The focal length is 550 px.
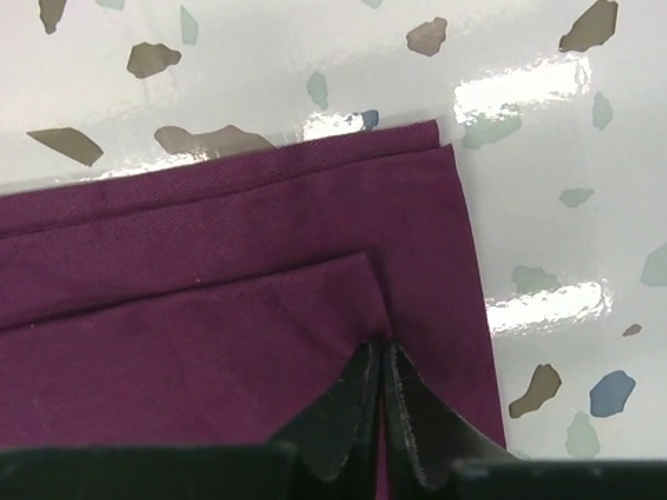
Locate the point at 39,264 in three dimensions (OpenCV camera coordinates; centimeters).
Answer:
(-7.7, 0.4, 15.0)

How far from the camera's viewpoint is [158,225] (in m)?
0.146

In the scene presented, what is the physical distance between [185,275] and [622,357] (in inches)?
4.84

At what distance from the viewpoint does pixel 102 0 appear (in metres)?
0.136

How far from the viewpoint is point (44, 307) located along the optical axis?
15.3 centimetres

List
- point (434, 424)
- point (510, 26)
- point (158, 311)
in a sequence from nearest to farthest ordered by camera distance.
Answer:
point (434, 424) < point (510, 26) < point (158, 311)

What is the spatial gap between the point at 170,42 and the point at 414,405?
0.103m

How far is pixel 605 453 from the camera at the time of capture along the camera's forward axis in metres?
0.153

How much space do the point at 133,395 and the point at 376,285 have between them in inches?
3.01

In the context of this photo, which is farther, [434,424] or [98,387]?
[98,387]

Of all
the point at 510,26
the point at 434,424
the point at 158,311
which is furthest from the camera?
the point at 158,311

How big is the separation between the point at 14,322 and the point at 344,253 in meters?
0.093

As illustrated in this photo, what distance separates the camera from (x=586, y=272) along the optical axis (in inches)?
5.53

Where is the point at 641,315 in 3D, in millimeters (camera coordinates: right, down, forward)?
(85, 18, 142)

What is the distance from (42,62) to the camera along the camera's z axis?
0.141m

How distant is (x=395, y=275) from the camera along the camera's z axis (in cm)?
14.4

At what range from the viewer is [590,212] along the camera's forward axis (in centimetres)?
13.6

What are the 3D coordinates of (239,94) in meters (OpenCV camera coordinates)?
(-0.023, -0.038, 0.138)

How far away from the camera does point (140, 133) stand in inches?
5.64

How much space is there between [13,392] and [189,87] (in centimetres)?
10.0

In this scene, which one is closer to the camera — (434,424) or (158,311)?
(434,424)

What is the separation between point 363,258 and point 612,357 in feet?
0.250

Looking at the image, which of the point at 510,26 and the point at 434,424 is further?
the point at 510,26
